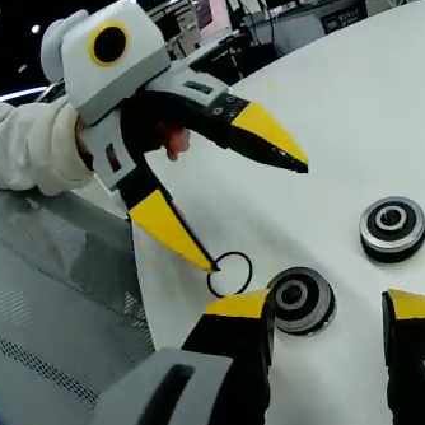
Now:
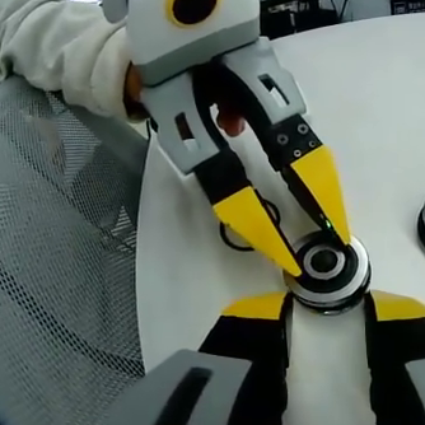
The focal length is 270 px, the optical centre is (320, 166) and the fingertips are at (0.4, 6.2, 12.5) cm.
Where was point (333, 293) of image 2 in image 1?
[303, 319]
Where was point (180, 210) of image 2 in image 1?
[178, 280]
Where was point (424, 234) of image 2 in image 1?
[366, 247]
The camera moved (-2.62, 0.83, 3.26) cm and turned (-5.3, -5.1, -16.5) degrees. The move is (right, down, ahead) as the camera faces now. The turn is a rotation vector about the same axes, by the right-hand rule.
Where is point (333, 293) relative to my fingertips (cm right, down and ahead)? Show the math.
Match in image 1: (303, 319)
Lens distortion: too large to triangulate
Estimated depth: about 11.0 cm
Right of the camera: about 0.6 cm
Down from the camera: about 5.6 cm
From the fingertips = (right, down, depth) - fingertips = (0.6, 5.6, 11.0) - (0.4, 6.2, 12.5) = (0.2, -0.6, -1.5) cm
Is that point where the fingertips would close? yes
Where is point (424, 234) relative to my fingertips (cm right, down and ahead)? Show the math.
Match in image 1: (366, 247)
Lens distortion: too large to triangulate
Estimated depth: about 13.4 cm
Right of the camera: about 5.6 cm
Down from the camera: about 3.7 cm
From the fingertips = (right, down, depth) - fingertips = (5.6, 3.7, 13.4) - (0.4, 6.2, 12.5) = (5.2, -2.5, 0.9) cm
Is that point where the fingertips would close? no
